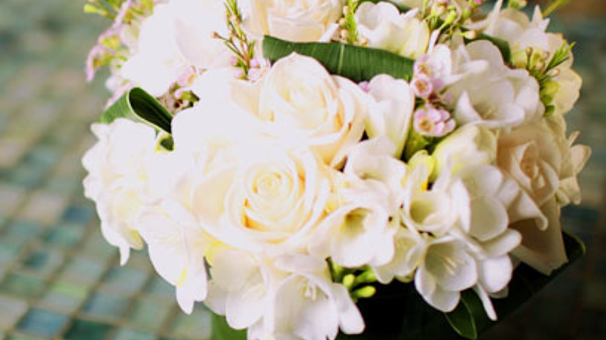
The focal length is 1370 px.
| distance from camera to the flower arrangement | 53 cm |
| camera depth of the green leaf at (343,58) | 55 cm |
